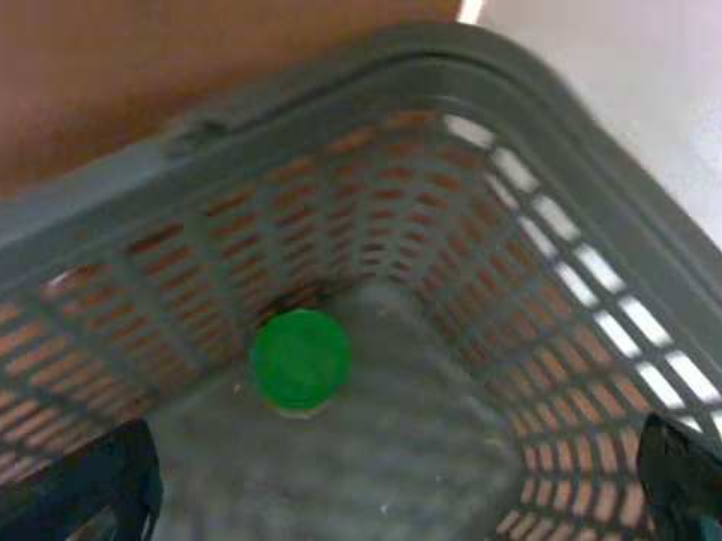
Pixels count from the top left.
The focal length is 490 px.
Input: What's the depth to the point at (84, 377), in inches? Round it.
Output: Depth: 11 in.
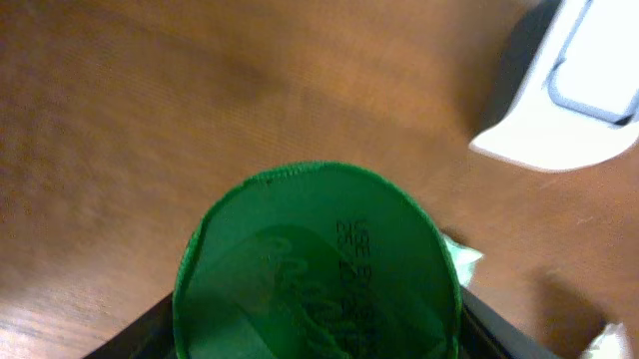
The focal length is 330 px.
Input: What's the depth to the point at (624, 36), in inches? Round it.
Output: Depth: 8 in.
